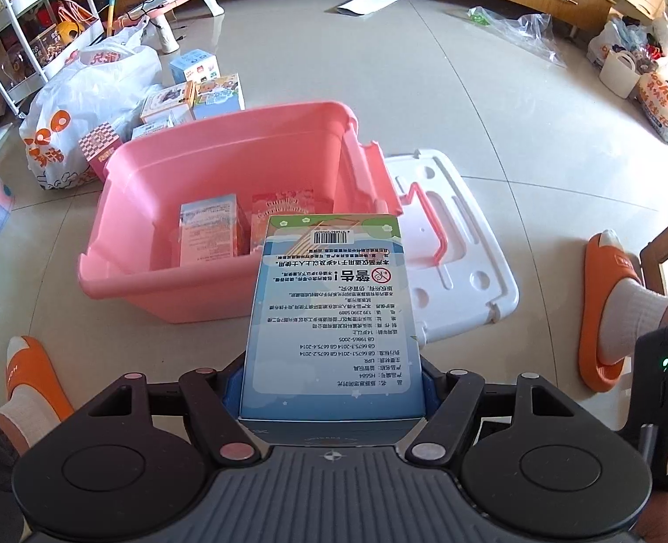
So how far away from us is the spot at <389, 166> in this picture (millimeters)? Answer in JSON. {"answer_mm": 456}
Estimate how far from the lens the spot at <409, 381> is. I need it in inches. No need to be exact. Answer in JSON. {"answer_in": 4}
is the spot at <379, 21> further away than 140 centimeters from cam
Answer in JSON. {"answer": false}
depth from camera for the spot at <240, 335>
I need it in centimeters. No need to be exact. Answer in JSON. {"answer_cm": 36}
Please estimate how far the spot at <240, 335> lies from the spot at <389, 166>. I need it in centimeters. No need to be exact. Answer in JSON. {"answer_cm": 31}
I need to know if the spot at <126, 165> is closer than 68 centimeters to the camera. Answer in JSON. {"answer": true}
